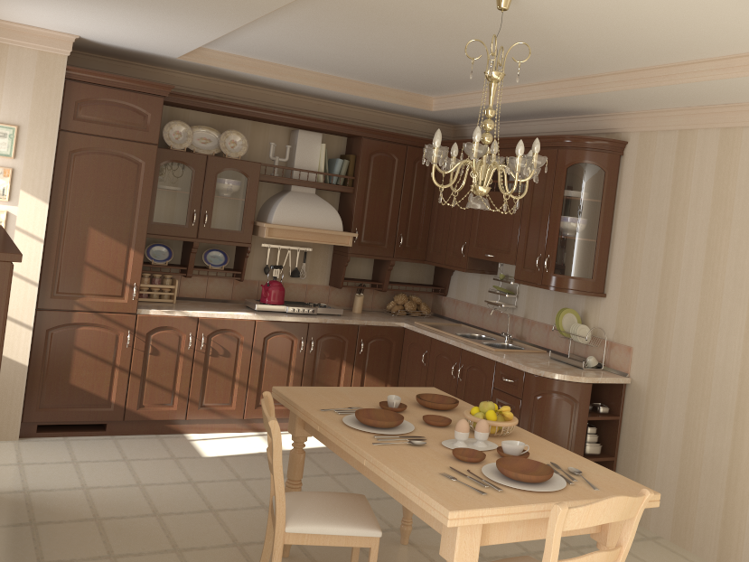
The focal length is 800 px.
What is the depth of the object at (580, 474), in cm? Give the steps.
Endpoints: (567, 467), (598, 488)
Physical size ~ 13.5 cm
Size in the image = sqrt((598 - 567)**2 + (488 - 467)**2) = 37 px
Depth = focal length * physical size / size in the image = 800 * 13.5 / 37 = 291.9 cm
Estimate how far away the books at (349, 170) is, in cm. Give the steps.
Endpoints: (347, 153), (347, 186)
Physical size ~ 26.4 cm
Size in the image = 186 - 153 = 33 px
Depth = focal length * physical size / size in the image = 800 * 26.4 / 33 = 640.0 cm
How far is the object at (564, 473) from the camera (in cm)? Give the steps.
Endpoints: (549, 463), (573, 481)
Physical size ~ 11.2 cm
Size in the image = sqrt((573 - 549)**2 + (481 - 463)**2) = 30 px
Depth = focal length * physical size / size in the image = 800 * 11.2 / 30 = 298.7 cm
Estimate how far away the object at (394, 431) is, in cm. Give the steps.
Endpoints: (342, 421), (414, 430)
Physical size ~ 29.6 cm
Size in the image = sqrt((414 - 342)**2 + (430 - 421)**2) = 73 px
Depth = focal length * physical size / size in the image = 800 * 29.6 / 73 = 324.4 cm
